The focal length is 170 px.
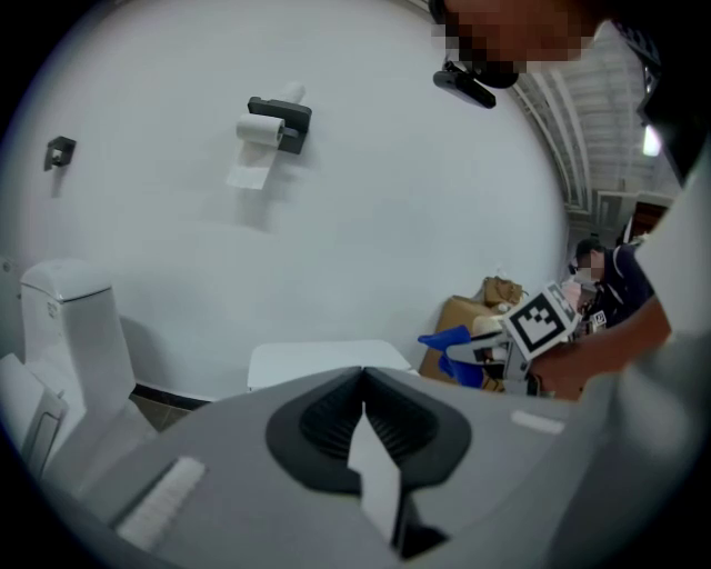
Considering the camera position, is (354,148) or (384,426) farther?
(354,148)

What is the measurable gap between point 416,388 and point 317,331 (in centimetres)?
53.8

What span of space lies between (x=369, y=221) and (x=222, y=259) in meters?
0.47

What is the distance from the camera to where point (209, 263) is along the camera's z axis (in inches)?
15.48

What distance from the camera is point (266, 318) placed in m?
0.49

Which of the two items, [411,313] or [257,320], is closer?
[257,320]

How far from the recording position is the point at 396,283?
0.63m

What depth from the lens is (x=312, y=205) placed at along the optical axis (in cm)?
46.3

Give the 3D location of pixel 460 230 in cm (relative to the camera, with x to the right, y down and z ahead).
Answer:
(47.0, -24.8, 69.3)

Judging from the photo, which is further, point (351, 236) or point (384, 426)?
point (351, 236)

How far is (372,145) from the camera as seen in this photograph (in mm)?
468

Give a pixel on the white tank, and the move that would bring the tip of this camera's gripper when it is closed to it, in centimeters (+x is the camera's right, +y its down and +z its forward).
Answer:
(317, 360), offset (-11.0, 13.2, 26.4)

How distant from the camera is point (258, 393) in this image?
6.4 cm

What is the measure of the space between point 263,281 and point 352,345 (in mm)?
329

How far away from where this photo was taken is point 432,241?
64.9cm

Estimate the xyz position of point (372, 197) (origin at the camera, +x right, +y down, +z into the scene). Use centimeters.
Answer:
(4.3, -28.7, 51.8)

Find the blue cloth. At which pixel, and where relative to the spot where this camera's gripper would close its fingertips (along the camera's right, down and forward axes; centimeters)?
[468, 372], offset (17.6, 9.8, 12.5)

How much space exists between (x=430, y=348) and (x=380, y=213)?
69.4 cm

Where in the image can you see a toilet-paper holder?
(291, 115)

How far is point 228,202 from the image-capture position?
375mm
